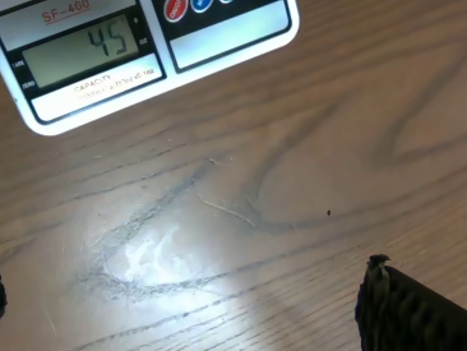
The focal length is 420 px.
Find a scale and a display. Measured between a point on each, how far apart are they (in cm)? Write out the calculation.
Scale: at (118, 13), depth ≈ 19.6 cm
Display: at (100, 45), depth ≈ 19.8 cm
Offset in the image plane ≈ 1.7 cm
Depth offset = 19.8 - 19.6 = 0.2 cm
Distance = sqrt(offset in the image plane^2 + depth offset^2) = sqrt(1.7^2 + 0.2^2) = 1.7 cm
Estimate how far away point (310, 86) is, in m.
0.243
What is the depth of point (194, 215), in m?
0.241
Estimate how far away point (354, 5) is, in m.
0.241
